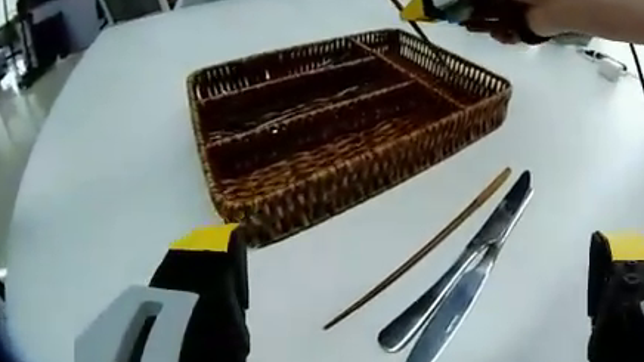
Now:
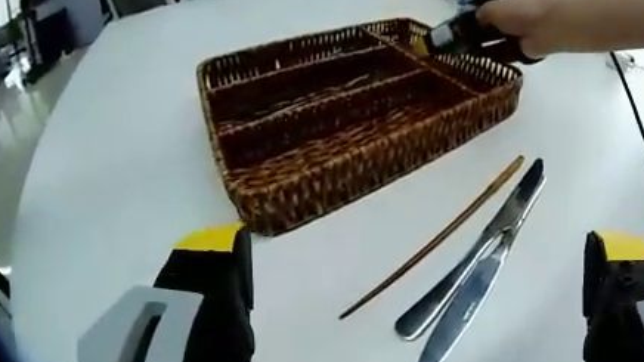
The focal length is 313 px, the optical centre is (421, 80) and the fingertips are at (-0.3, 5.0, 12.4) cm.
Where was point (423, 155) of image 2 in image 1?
[409, 168]
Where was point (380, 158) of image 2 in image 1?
[365, 172]
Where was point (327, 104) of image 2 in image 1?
[314, 116]
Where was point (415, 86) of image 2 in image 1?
[403, 98]
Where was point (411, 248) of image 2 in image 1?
[394, 263]
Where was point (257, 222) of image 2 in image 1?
[244, 233]
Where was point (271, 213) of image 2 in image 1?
[256, 225]
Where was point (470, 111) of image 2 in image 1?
[456, 124]
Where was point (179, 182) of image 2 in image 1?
[168, 192]
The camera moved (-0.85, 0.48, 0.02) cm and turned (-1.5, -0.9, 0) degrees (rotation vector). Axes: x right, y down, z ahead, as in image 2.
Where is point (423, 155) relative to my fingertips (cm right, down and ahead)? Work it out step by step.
Same point in image 1: (409, 168)
Lens distortion: small
With the camera's turn undone = (409, 168) rotated by (1.5, 0.9, 0) degrees = (414, 159)
Shift in x = 414 - 423 = -9 px, too small to triangulate
Estimated depth ≈ 28.2 cm
Right of the camera ≈ 0.1 cm
Down from the camera ≈ 6.9 cm
Offset = (right, down, depth) - fingertips = (0.1, 6.9, 28.2) - (-0.3, 5.0, 12.4) = (0.4, 1.9, 15.8) cm
Between the fingers? no
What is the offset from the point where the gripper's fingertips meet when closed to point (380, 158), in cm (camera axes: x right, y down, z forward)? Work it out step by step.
Same point in image 1: (365, 172)
Lens distortion: too large to triangulate
Estimated depth ≈ 24.2 cm
Right of the camera ≈ -3.3 cm
Down from the camera ≈ 6.2 cm
Offset = (right, down, depth) - fingertips = (-3.3, 6.2, 24.2) - (-0.3, 5.0, 12.4) = (-3.0, 1.2, 11.8) cm
Between the fingers? no
